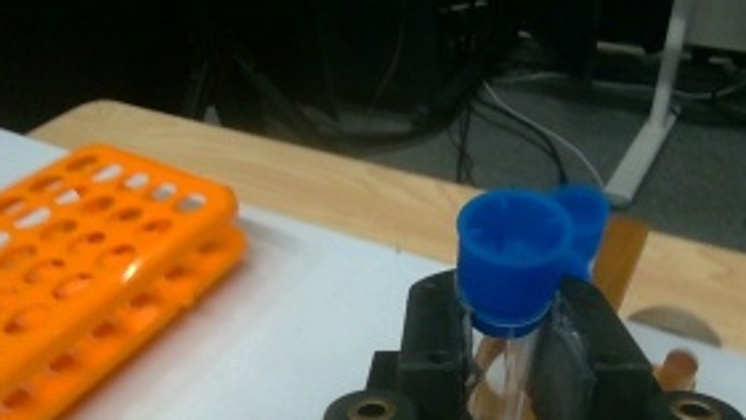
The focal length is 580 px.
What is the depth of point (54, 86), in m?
1.167
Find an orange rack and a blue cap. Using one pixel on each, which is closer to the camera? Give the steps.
Orange rack: pixel (30, 291), depth ≈ 25.1 cm
Blue cap: pixel (516, 227), depth ≈ 7.6 cm
Depths: 7.6 < 25.1
Closer to the camera: blue cap
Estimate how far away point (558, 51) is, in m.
1.656
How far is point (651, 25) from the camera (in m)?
1.879
